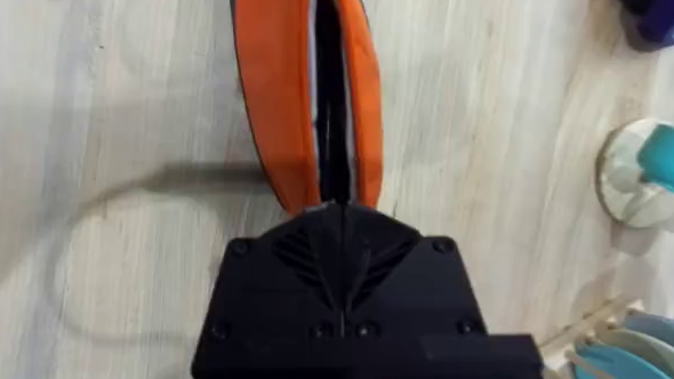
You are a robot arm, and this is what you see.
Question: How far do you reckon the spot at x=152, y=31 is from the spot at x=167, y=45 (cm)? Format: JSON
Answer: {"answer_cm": 1.3}

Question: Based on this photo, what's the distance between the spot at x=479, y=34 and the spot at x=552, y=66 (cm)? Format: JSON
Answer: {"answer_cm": 7.4}

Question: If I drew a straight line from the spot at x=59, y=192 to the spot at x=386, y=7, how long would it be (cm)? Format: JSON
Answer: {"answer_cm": 26.8}

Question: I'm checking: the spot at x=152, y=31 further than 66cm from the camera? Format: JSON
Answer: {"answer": false}

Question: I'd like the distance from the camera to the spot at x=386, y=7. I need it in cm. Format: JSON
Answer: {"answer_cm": 31.9}

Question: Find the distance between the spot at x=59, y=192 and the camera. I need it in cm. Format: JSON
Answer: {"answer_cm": 28.1}

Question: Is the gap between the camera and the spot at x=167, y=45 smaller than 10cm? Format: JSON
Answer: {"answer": false}

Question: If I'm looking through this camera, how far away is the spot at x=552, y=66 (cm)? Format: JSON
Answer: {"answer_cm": 35.6}

